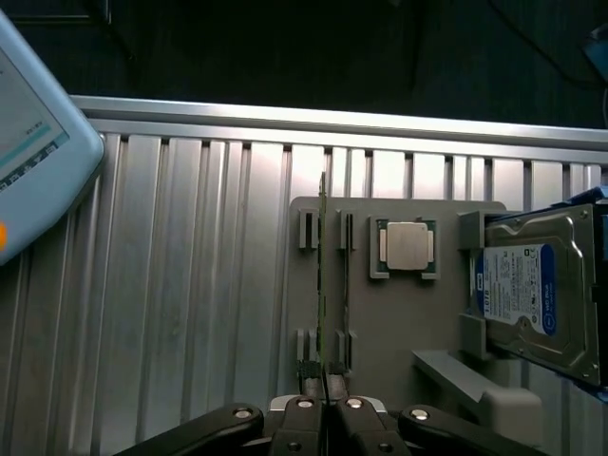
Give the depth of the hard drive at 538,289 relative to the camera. 249 mm.
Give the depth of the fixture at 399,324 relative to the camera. 345 mm.
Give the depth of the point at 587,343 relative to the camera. 208 mm.
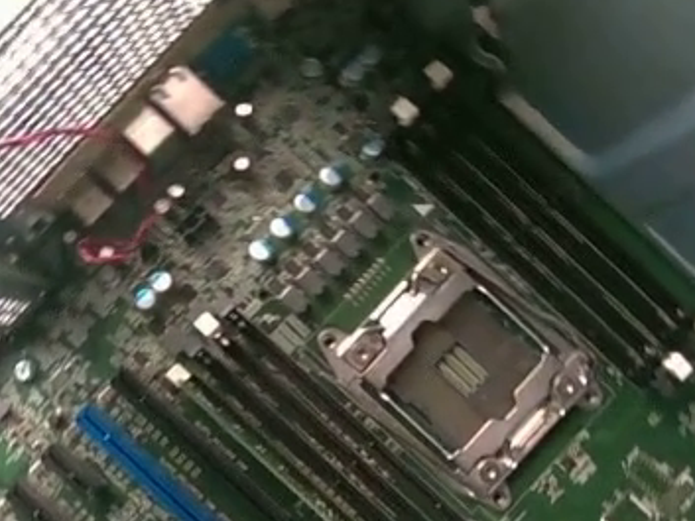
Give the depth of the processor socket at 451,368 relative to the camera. 317 mm.
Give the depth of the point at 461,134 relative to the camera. 328 mm.
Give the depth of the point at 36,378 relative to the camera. 308 mm.
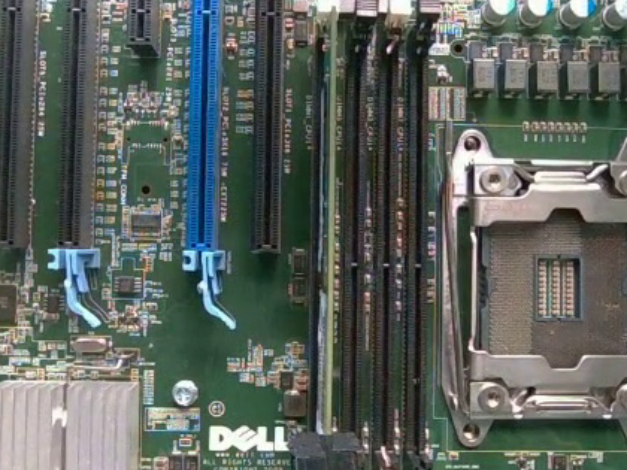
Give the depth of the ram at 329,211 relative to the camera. 185 mm.
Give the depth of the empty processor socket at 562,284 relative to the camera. 196 mm.
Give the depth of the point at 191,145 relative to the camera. 186 mm.
